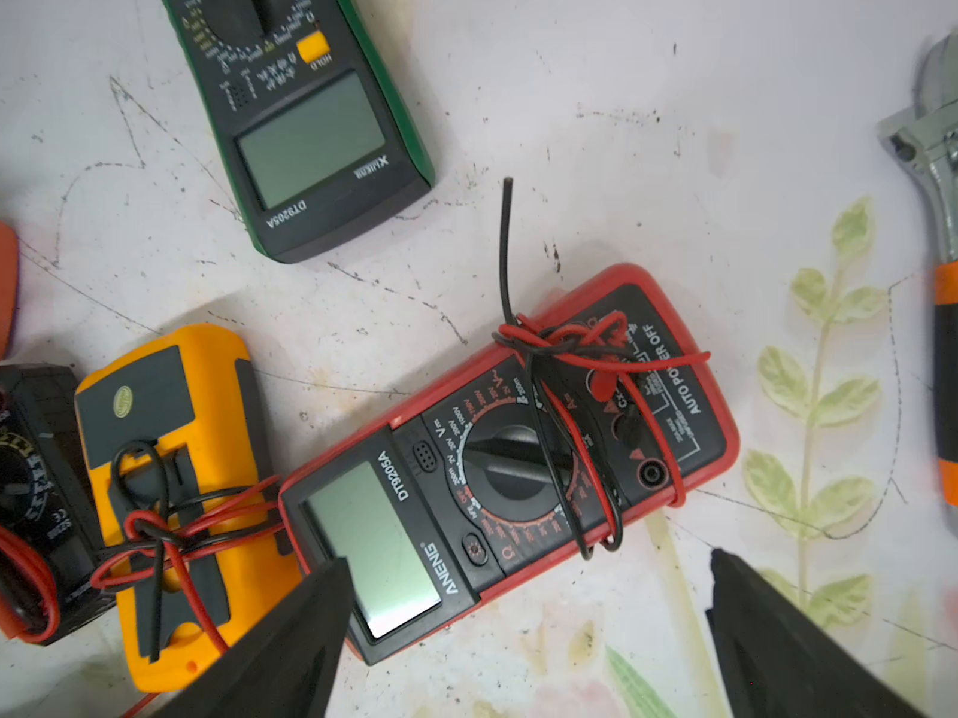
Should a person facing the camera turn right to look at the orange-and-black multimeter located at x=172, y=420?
yes
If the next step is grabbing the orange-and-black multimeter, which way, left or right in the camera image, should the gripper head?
left
